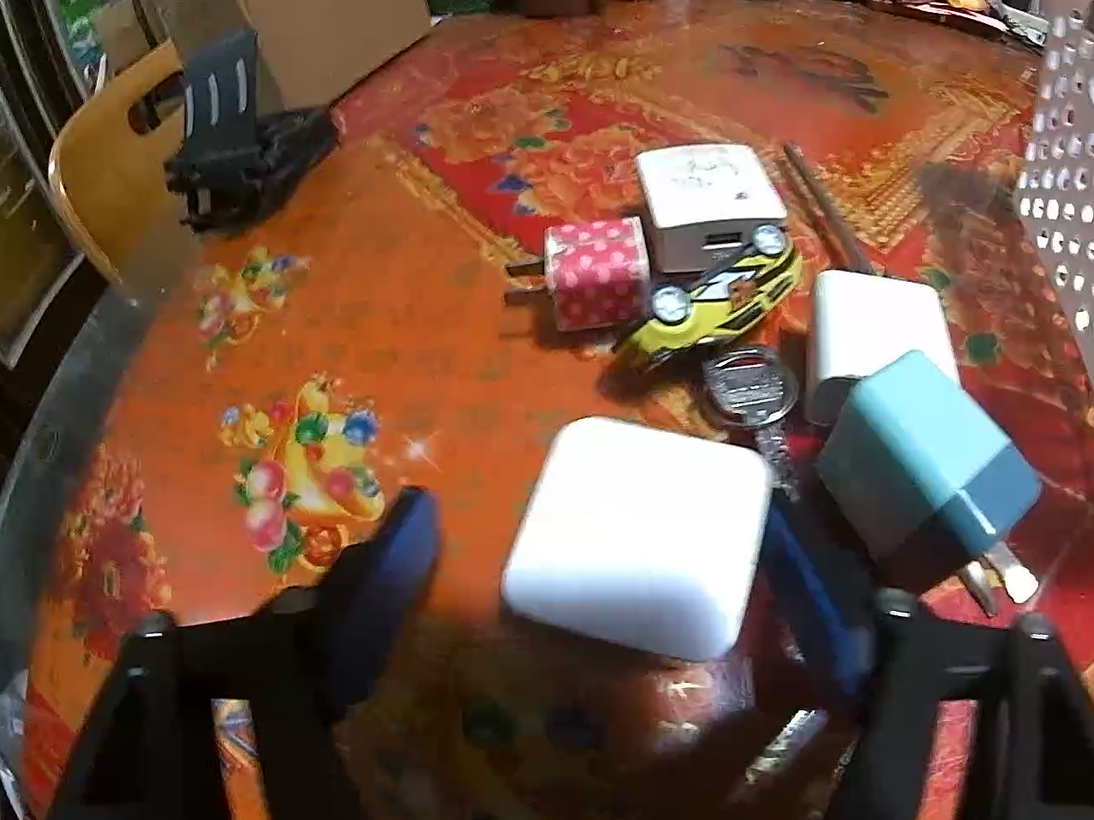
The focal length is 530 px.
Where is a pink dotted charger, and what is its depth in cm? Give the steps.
Pixel: (596, 273)
Edges: (591, 222), (603, 329)
Size in pixels = sqrt((603 - 591)^2 + (329 - 222)^2) = 108 px
Physical size ≈ 3.3 cm
Distance from the camera = focal length * physical size / size in pixels = 530 * 3.3 / 108 = 16.2 cm
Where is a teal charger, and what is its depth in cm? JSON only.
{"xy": [925, 459], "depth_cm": 8.6}
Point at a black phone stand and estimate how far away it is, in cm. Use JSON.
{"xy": [243, 151], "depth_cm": 22.6}
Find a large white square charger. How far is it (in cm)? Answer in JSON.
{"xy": [638, 535], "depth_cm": 9.6}
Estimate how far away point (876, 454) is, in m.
0.097
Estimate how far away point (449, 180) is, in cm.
25.0
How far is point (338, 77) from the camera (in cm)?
34.6
